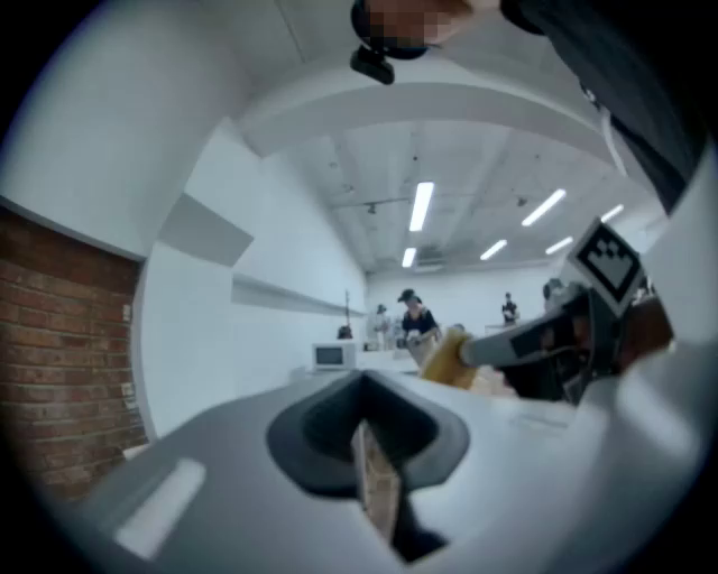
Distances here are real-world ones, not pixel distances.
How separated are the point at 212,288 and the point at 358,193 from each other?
255.5cm

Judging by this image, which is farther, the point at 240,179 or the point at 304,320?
the point at 304,320

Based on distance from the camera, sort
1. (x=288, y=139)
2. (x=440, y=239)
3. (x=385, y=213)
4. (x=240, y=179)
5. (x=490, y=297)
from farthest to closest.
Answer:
1. (x=490, y=297)
2. (x=440, y=239)
3. (x=385, y=213)
4. (x=288, y=139)
5. (x=240, y=179)

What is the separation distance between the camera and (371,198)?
8.898 ft

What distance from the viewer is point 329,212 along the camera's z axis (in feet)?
8.521

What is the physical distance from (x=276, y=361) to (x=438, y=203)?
354.4 cm

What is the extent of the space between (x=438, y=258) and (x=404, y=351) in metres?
4.451

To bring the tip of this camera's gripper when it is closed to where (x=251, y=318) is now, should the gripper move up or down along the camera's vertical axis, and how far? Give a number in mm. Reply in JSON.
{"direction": "down", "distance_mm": 177}

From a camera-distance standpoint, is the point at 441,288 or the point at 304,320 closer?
the point at 304,320

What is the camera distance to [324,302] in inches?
84.09

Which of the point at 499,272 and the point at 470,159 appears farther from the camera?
the point at 499,272

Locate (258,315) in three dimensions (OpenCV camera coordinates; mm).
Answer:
(-736, 218, 1119)

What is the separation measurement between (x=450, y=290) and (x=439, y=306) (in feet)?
2.110

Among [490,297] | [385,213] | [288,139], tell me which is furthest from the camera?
[490,297]

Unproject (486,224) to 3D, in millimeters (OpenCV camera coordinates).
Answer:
(3245, -1568, 3621)

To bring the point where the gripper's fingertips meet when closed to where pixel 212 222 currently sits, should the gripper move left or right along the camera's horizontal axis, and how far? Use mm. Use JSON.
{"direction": "left", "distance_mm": 587}

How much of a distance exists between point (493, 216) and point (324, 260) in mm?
4041

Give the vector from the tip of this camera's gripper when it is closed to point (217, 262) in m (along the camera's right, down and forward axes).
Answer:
(-0.671, -0.160, 0.539)

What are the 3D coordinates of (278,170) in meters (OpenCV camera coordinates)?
(-0.706, -1.005, 1.231)

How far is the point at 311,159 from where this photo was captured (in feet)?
5.836

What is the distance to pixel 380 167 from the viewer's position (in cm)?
211.1

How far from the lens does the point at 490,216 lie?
3299mm

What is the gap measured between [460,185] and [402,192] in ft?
3.534

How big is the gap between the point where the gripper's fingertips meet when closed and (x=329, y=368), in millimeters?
1516

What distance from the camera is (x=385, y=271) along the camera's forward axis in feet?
18.932

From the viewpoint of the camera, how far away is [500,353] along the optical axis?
108 millimetres

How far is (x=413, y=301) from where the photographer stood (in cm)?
189.2
